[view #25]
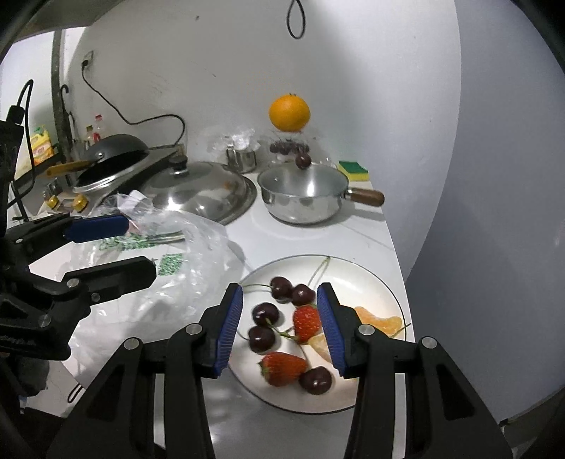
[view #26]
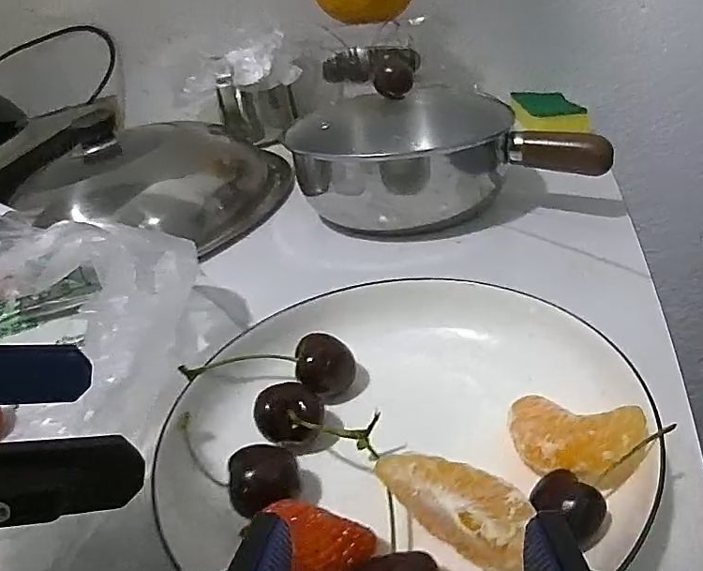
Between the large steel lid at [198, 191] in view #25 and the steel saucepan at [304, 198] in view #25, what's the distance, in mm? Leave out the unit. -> 209
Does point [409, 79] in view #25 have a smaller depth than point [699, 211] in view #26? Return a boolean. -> True
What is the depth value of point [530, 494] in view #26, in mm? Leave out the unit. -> 191
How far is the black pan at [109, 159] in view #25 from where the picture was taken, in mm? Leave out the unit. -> 480
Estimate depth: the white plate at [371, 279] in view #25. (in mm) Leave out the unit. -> 235
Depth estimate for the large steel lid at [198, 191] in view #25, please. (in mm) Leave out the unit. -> 400
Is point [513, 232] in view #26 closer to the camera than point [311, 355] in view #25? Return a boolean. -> False
